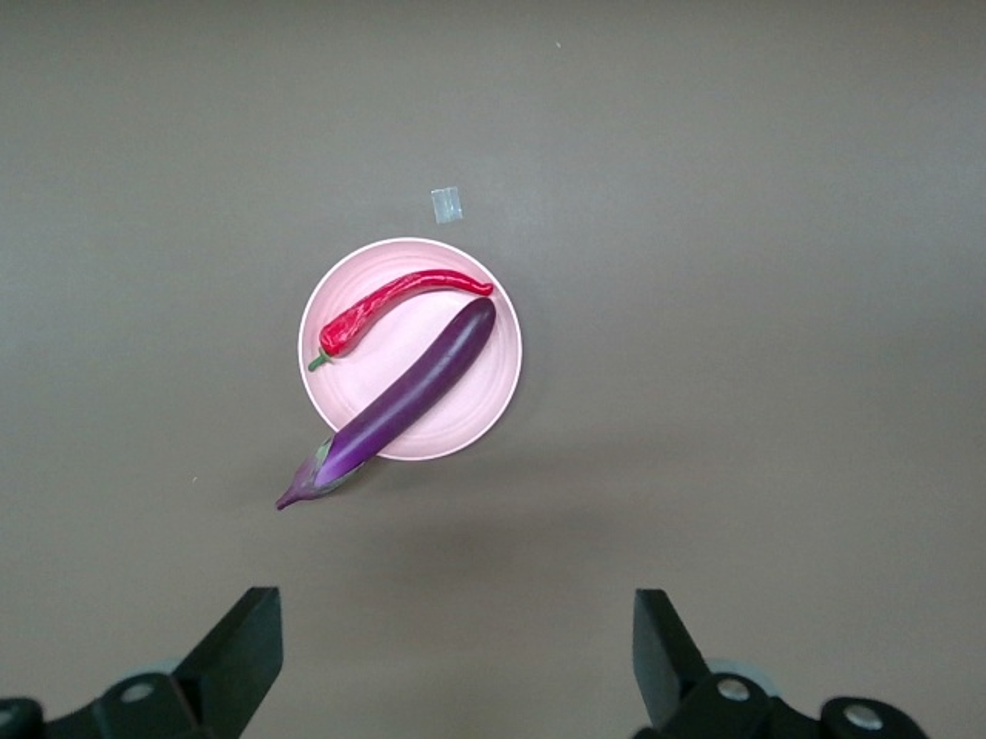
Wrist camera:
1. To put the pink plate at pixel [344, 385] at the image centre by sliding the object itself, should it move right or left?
right
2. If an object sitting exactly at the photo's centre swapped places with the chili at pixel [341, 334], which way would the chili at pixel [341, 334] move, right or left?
right
